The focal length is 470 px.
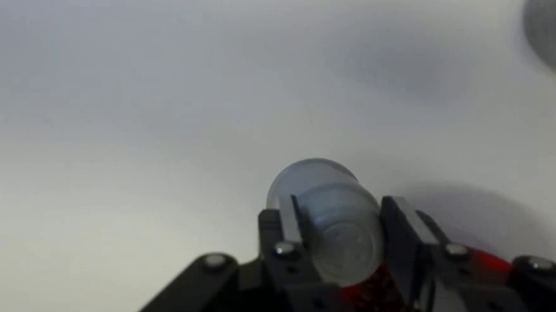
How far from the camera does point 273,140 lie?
1.183ft

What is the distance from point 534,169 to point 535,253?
64 mm

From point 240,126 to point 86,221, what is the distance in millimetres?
165

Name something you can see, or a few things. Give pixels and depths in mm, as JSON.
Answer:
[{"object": "cellar", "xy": [333, 206], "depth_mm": 162}]

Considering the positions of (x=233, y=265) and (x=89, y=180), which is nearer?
(x=233, y=265)

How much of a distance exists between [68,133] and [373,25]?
26.0cm

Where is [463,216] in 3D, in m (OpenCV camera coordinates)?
(0.138, 0.045, 0.354)

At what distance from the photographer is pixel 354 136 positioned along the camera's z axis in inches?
13.90

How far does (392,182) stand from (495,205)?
75mm

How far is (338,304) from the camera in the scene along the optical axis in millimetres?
97

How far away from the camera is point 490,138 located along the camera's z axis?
1.124 ft

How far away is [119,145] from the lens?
1.254ft

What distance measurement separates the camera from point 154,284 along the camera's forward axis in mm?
398

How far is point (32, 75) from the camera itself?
384 millimetres

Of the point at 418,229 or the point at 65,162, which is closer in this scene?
the point at 418,229

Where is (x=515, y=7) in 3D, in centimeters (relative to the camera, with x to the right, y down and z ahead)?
(15.8, -9.8, 32.5)

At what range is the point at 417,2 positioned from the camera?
331 millimetres

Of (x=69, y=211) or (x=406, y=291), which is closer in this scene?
(x=406, y=291)
